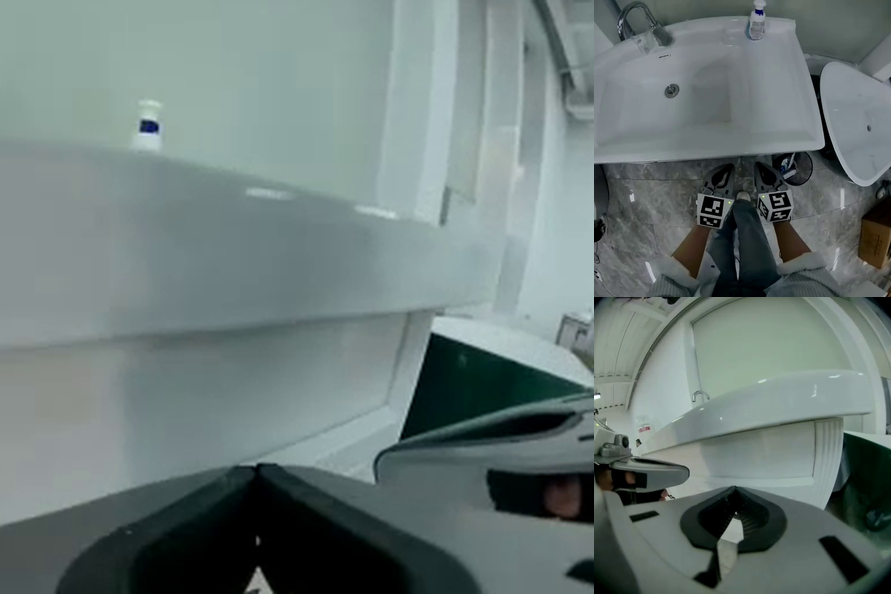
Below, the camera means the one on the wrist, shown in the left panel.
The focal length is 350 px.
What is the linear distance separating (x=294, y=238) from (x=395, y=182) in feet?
3.860

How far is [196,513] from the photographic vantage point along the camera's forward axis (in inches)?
3.02

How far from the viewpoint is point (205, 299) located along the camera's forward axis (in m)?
0.094

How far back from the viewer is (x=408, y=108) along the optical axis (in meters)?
1.117

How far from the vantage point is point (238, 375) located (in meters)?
0.161

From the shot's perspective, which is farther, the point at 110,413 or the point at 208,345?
the point at 208,345

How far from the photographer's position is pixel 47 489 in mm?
105

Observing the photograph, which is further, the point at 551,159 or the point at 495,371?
the point at 551,159

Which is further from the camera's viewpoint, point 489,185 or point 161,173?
point 489,185

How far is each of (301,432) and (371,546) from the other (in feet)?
0.484

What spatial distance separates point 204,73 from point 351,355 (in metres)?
0.745

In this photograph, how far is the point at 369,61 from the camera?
1.047m

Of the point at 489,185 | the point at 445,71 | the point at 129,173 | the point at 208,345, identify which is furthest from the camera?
the point at 489,185

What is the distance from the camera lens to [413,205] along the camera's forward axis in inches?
45.10

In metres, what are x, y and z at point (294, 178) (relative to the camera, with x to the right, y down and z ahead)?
(-0.003, -0.326, 0.938)

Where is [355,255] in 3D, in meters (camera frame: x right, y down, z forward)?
(0.022, -0.016, 0.135)

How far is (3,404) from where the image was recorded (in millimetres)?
90

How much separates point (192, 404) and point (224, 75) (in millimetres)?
812

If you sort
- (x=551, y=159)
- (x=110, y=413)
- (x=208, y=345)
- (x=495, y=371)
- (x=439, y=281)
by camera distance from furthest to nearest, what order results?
1. (x=551, y=159)
2. (x=495, y=371)
3. (x=439, y=281)
4. (x=208, y=345)
5. (x=110, y=413)

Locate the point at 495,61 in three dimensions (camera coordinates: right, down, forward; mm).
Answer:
(1153, -1332, 1689)

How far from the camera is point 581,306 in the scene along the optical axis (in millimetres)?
2907

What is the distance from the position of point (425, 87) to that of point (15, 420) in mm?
1348

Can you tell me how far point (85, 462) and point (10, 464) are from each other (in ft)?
0.095
